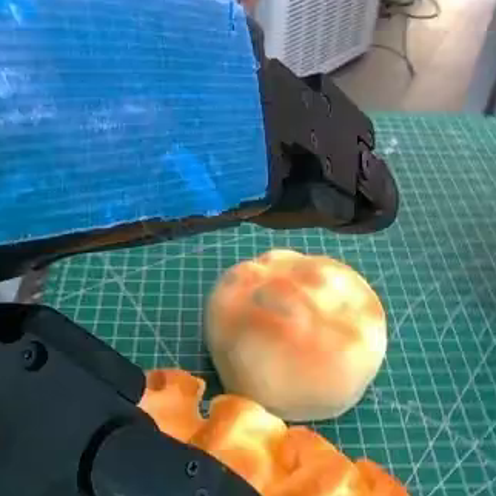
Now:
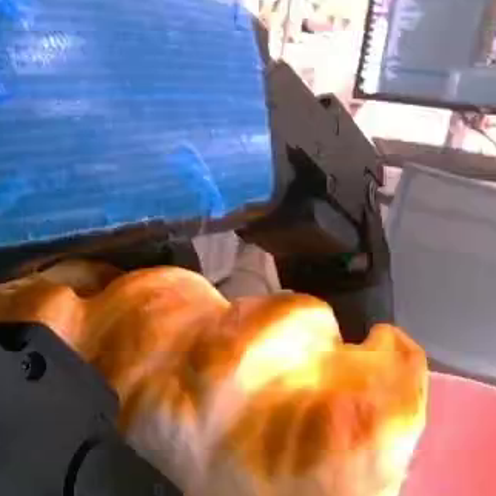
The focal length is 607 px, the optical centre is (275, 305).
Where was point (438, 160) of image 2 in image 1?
out of view
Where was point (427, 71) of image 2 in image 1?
out of view
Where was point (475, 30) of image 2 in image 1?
out of view
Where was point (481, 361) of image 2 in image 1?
out of view
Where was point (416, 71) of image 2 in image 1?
out of view
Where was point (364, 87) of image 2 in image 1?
out of view
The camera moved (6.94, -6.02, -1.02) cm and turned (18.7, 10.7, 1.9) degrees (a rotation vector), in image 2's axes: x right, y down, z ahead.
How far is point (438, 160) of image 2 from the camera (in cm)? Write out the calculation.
In image 1: out of view, so can't triangulate
Estimated depth ≈ 110.0 cm
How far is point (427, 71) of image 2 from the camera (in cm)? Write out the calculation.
In image 1: out of view, so can't triangulate
Estimated depth ≈ 110.2 cm
